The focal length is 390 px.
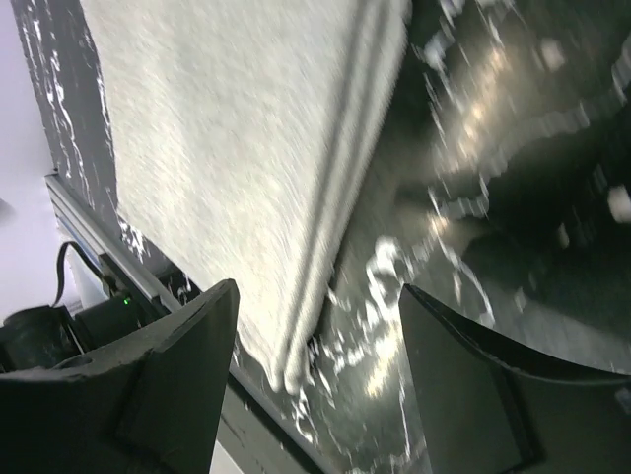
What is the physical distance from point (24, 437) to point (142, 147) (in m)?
0.309

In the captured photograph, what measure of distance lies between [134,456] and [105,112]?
14.32 inches

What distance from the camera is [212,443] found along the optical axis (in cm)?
11.7

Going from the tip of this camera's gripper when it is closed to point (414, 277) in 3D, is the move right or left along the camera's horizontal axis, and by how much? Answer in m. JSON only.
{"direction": "right", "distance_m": 0.045}

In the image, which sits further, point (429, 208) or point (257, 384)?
point (257, 384)

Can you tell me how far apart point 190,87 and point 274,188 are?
9.3 cm

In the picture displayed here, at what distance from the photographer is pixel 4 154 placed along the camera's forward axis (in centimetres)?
55.4

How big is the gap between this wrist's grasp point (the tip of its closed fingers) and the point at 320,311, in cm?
8.5

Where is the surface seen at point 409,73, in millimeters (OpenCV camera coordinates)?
(34, -62, 143)

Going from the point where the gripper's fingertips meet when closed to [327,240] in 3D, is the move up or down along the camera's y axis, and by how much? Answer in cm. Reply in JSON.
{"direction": "up", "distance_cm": 2.0}

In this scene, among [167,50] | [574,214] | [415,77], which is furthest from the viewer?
[167,50]

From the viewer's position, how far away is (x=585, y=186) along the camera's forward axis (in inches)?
4.61

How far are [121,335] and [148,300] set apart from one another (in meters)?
0.047

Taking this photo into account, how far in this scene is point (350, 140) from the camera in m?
0.163

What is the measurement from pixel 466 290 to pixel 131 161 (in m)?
0.305

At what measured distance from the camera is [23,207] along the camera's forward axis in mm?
612

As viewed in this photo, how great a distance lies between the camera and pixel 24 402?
0.046 meters

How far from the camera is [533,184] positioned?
127 millimetres

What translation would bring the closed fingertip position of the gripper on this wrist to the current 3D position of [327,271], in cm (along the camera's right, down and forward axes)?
(0.6, -0.3, 5.9)

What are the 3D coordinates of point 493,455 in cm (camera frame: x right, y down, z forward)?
(3.2, 3.9, 7.0)

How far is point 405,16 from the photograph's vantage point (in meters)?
0.135

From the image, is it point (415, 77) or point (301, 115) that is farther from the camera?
point (301, 115)

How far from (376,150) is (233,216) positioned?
124 mm

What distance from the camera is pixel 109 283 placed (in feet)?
1.619

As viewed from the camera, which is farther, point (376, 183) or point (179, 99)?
point (179, 99)

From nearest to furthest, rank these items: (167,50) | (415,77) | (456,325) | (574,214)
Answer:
(456,325) → (574,214) → (415,77) → (167,50)

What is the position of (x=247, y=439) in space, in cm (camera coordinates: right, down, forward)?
(-7.1, 19.7, 38.1)
